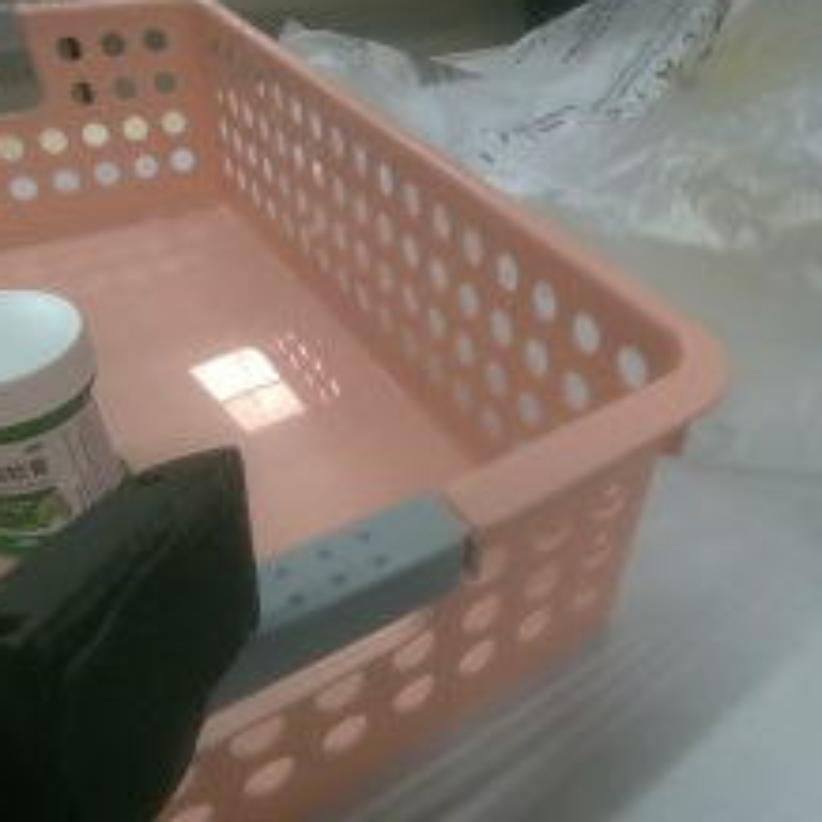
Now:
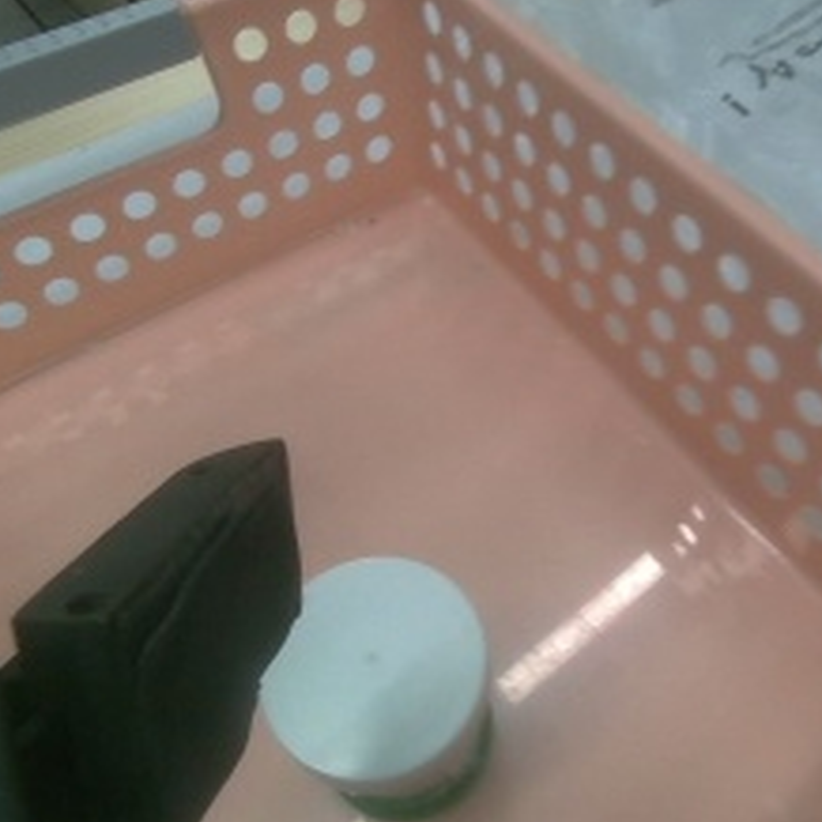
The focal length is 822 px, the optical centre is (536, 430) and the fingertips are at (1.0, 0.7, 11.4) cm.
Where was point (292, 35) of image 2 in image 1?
[107, 51]
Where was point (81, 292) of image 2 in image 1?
out of view
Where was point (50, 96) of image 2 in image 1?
out of view
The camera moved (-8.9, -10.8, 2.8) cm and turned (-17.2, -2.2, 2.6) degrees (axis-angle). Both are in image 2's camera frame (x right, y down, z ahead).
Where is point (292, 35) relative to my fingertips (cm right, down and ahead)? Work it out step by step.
In image 1: (107, 51)
Lens distortion: small
With the camera's turn undone = (107, 51) rotated by (17.2, 2.2, -2.6) degrees = (35, -269)
Parallax in y = -269 - 35 = -304 px
Pixels from centre = -269 - 430 = -699 px
Depth = (focal length × move down - pixels from centre × move ahead) / parallax = (822 × (-10.8) - (-699) × 2.8) / (-304) = (-8877.6 - (-1957.2)) / (-304) = -6920.4 / (-304) = 22.8 cm
Right of the camera = (x - centre x) × depth / focal length = (292 - 536) × 22.8 / 822 = -6.8 cm
Down from the camera = (y - centre y) × depth / focal length = (35 - 430) × 22.8 / 822 = -11.0 cm
Offset = (right, down, depth) - fingertips = (-6.8, -11.0, 22.8) - (1.0, 0.7, 11.4) = (-7.8, -11.7, 11.4) cm
Between the fingers? no
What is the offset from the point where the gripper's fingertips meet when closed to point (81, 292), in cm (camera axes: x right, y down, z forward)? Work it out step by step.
In image 1: out of view, so can't triangulate
Depth by eye ≈ 23.5 cm
Right of the camera = (x - centre x) × depth / focal length = (81 - 536) × 23.5 / 822 = -13.0 cm
Down from the camera = (y - centre y) × depth / focal length = (292 - 430) × 23.5 / 822 = -3.9 cm
Offset = (right, down, depth) - fingertips = (-13.0, -3.9, 23.5) - (1.0, 0.7, 11.4) = (-14.0, -4.6, 12.1) cm
Between the fingers? no
